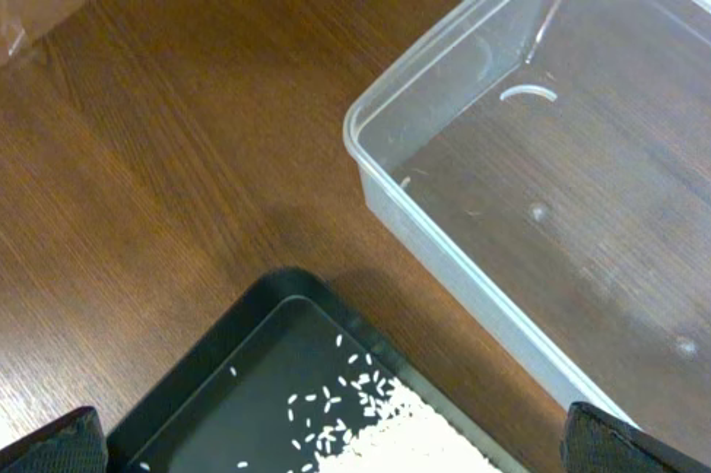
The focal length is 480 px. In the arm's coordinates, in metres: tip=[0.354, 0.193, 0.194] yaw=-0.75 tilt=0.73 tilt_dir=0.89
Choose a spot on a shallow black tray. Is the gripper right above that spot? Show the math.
Shallow black tray: pixel (208, 422)
Spot straight below the gripper: (354, 406)
Offset right in the image ≈ -0.089 m
Offset up in the image ≈ -0.010 m
Image right, in the arm's axes = (cos(yaw), sin(yaw)) = (cos(-0.75), sin(-0.75)) = (0.732, -0.682)
Image up, in the arm's axes = (-sin(yaw), cos(yaw)) = (0.682, 0.732)
Move = offset right * image right + offset up * image up = -0.089 * (0.732, -0.682) + (-0.010) * (0.682, 0.732) = (-0.072, 0.053) m
New position = tip + move = (0.354, 0.193) + (-0.072, 0.053) = (0.282, 0.246) m
Distance to move = sqrt((-0.072)^2 + 0.053^2) = 0.089 m
Lined up (within 0.02 m)? 0.089 >= 0.02, so no
